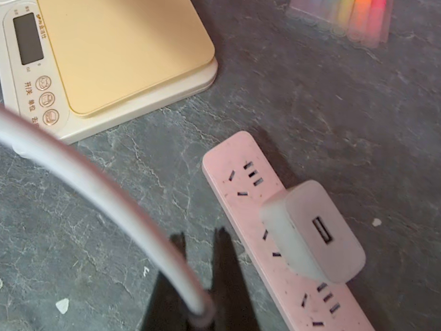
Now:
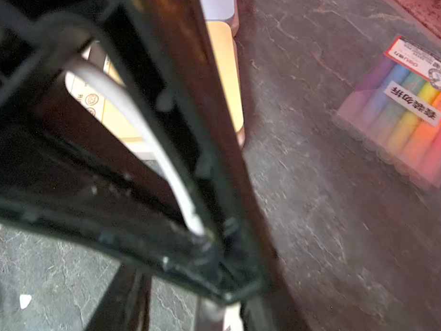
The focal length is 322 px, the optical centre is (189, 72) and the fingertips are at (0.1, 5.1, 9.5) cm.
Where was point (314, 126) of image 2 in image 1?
[272, 26]
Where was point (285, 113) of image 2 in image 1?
[243, 23]
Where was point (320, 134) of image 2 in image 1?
[279, 32]
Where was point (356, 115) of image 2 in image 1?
[306, 2]
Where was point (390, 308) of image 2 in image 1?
[374, 153]
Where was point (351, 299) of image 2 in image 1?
[345, 160]
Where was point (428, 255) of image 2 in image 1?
[389, 100]
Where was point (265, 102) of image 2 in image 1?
[222, 19]
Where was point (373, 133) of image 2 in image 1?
[324, 13]
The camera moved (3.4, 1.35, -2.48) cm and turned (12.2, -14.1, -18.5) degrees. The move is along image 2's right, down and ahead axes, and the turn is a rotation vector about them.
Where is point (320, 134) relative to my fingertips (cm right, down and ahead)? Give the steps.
Match in image 1: (279, 32)
Lens distortion: small
With the camera's turn undone = (279, 32) rotated by (-12.2, 14.1, 18.5) degrees = (370, 148)
Disparity in x = 370 - 320 = 50 px
Pixels from centre = 370 - 189 = 181 px
Depth = (focal length · move right - pixels from centre · move ahead) / disparity = (322 · 3.4 - 181 · (-2.48)) / 50 = (1094.8 - (-448.88)) / 50 = 1543.68 / 50 = 30.9 cm
Right of the camera ≈ 12.5 cm
Down from the camera ≈ 5.6 cm
Offset = (right, down, depth) - fingertips = (12.5, 5.6, 30.9) - (0.1, 5.1, 9.5) = (12.4, 0.5, 21.4) cm
If I closed now, would that point be between the fingertips? no
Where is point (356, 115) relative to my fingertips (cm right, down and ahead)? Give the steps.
Match in image 1: (306, 2)
Lens distortion: small
With the camera's turn undone = (306, 2) rotated by (-12.2, 14.1, 18.5) degrees = (411, 125)
Disparity in x = 411 - 356 = 55 px
Pixels from centre = 411 - 189 = 222 px
Depth = (focal length · move right - pixels from centre · move ahead) / disparity = (322 · 3.4 - 222 · (-2.48)) / 55 = (1094.8 - (-550.56)) / 55 = 1645.36 / 55 = 29.9 cm
Right of the camera ≈ 15.6 cm
Down from the camera ≈ 3.7 cm
Offset = (right, down, depth) - fingertips = (15.6, 3.7, 29.9) - (0.1, 5.1, 9.5) = (15.5, -1.4, 20.4) cm
If I closed now, would that point be between the fingertips? no
